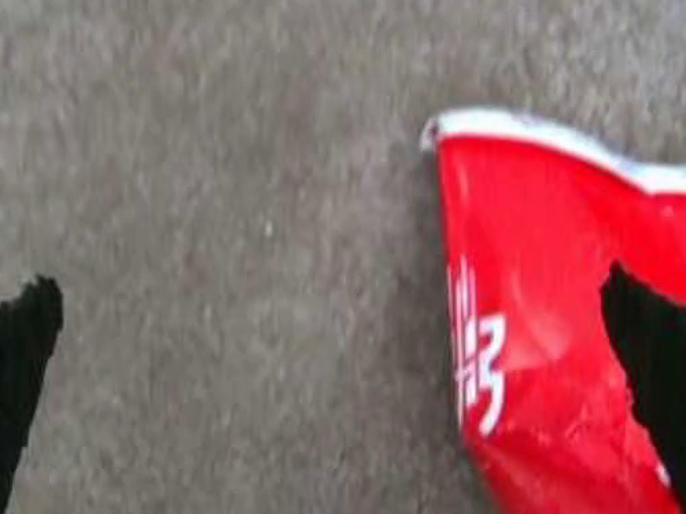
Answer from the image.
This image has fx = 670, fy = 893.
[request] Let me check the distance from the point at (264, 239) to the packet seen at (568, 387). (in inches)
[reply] 3.1 inches.
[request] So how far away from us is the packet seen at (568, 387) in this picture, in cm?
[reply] 16.6 centimetres.
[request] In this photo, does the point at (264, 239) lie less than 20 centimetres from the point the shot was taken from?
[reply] Yes.
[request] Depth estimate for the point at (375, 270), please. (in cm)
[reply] 16.3 centimetres.
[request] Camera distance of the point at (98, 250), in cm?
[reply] 14.4 centimetres.
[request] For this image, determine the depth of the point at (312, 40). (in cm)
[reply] 16.3 centimetres.
